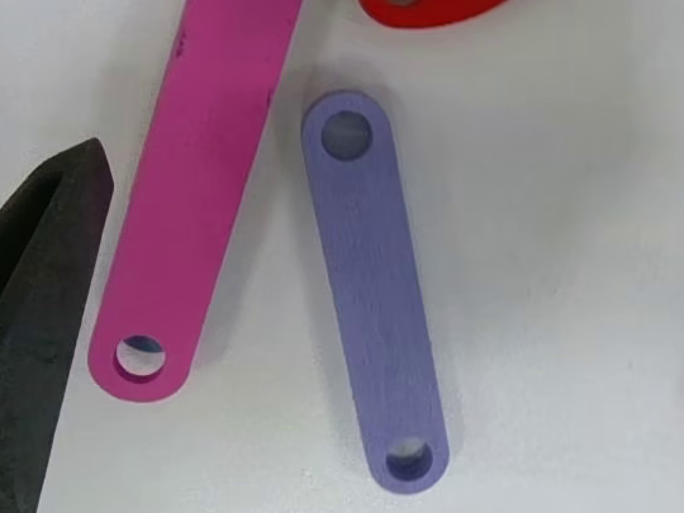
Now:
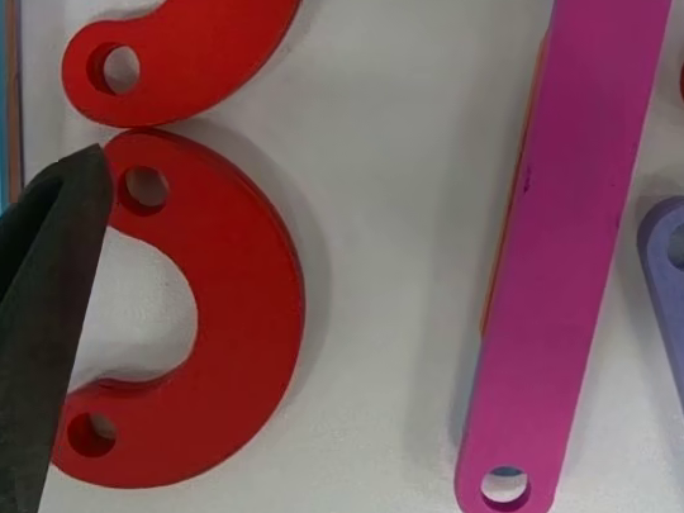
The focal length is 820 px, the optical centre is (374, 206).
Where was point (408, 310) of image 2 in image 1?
hidden
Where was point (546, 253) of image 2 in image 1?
[199, 123]
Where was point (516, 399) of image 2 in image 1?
[158, 269]
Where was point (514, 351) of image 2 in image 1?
[160, 219]
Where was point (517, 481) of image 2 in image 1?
[155, 356]
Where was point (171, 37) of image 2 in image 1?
out of view
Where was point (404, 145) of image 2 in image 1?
out of view
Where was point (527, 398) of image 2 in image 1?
[170, 268]
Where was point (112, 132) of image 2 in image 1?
out of view
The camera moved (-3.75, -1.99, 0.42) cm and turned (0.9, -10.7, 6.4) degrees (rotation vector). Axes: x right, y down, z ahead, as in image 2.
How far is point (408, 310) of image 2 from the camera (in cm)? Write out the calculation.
In image 1: hidden, so can't triangulate
Depth by eye ≈ 16.5 cm
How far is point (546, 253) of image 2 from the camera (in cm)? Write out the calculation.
In image 1: (199, 123)
Lens distortion: small
With the camera's turn undone = (199, 123) rotated by (-0.9, 10.7, -6.4) degrees = (347, 149)
Shift in x = 347 - 546 = -199 px
Pixels from centre = 347 - 374 = -27 px
Depth = (focal length × move right - pixels from centre × move ahead) / shift = (820 × (-3.75) - (-27) × 0.42) / (-199) = (-3075 - (-11.34)) / (-199) = -3063.66 / (-199) = 15.4 cm
